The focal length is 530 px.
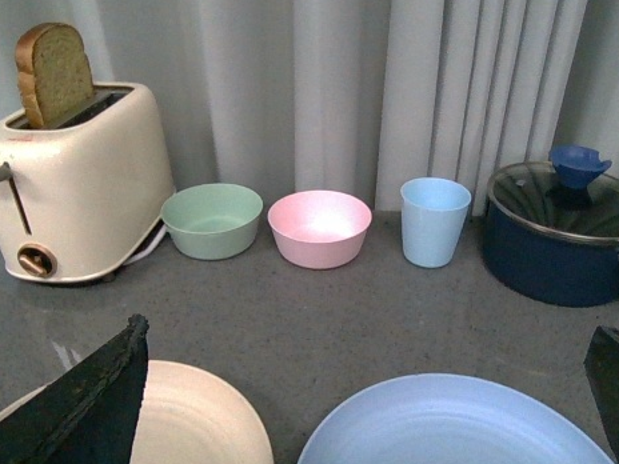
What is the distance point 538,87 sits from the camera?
1.856ft

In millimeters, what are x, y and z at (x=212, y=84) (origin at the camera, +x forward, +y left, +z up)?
(606, 110, 169)

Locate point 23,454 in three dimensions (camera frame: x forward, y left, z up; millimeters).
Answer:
(66, 35, -28)

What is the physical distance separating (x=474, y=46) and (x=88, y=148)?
1.310 ft

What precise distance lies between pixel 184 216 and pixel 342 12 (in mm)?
292

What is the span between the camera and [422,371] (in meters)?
0.459

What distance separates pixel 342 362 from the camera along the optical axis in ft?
1.535

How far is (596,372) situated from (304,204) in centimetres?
54.9

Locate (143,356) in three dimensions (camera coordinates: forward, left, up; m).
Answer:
(0.098, 0.030, -0.023)

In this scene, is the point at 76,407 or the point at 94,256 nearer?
the point at 76,407

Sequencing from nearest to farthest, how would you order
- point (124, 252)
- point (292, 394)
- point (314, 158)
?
point (292, 394) < point (124, 252) < point (314, 158)

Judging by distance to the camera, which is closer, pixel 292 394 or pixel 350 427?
pixel 350 427

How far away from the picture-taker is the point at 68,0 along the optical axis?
1.998ft

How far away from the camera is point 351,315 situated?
0.518 m

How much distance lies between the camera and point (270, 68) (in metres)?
0.623

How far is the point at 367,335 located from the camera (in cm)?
49.5

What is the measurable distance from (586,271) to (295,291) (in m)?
0.284

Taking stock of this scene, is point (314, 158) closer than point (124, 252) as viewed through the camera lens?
No

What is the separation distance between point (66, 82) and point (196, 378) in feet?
1.139

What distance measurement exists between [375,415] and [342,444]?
0.119 feet

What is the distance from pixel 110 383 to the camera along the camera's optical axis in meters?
0.083

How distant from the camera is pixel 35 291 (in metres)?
0.548

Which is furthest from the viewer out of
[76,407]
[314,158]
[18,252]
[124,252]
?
[314,158]
